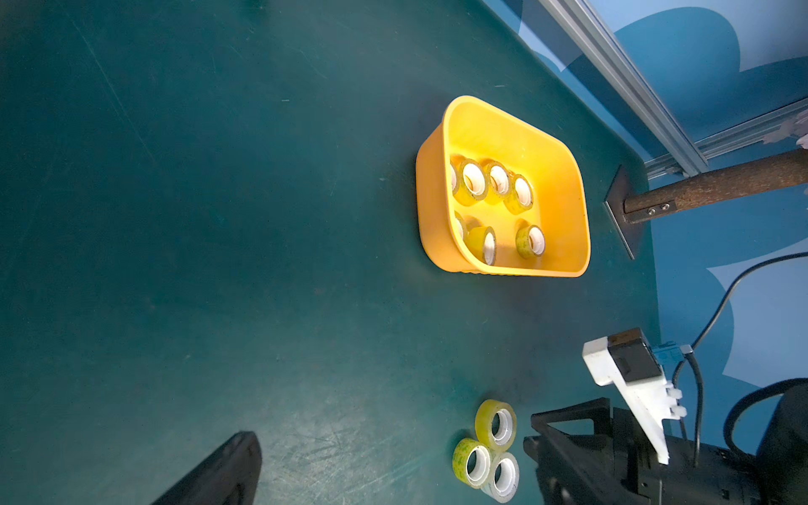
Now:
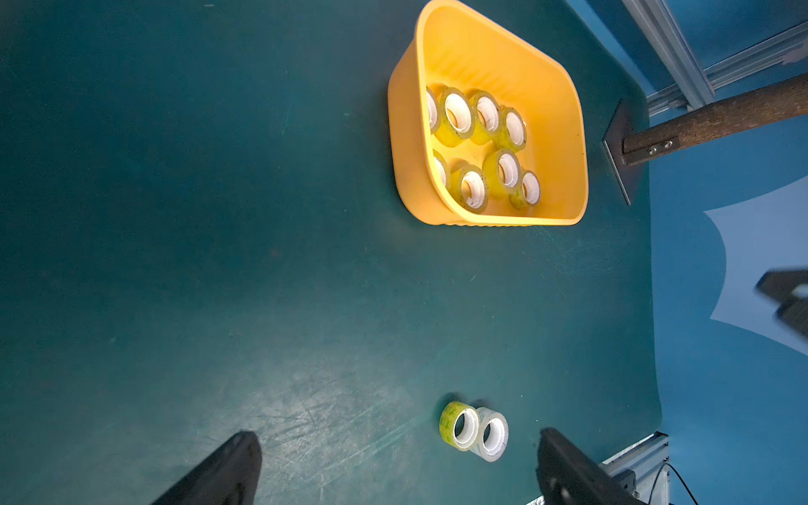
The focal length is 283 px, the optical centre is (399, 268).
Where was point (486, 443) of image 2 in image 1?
[498, 483]
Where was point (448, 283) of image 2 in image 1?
[462, 325]
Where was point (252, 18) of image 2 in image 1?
[316, 108]
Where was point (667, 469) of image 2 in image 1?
out of view
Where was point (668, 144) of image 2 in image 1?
[665, 207]
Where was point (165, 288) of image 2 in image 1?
[232, 315]
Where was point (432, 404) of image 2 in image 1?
[446, 439]
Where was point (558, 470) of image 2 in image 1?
on the gripper
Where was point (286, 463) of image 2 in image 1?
[314, 483]
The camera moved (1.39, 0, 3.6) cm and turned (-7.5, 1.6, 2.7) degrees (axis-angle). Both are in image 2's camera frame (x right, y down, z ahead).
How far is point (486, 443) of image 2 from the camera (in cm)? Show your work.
Same point in image 1: (498, 483)
Lens distortion: small, but non-square pixels can throw off triangulation
Depth by eye ≈ 29.6 cm
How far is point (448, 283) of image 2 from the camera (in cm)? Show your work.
Same point in image 1: (462, 325)
Lens distortion: small
Corrected for the turn = (462, 325) rotated by (7.5, -1.6, -2.7) degrees = (454, 284)
Disparity in x = 454 - 448 = 6 px, too small to triangulate
Depth by eye ≈ 28.7 cm
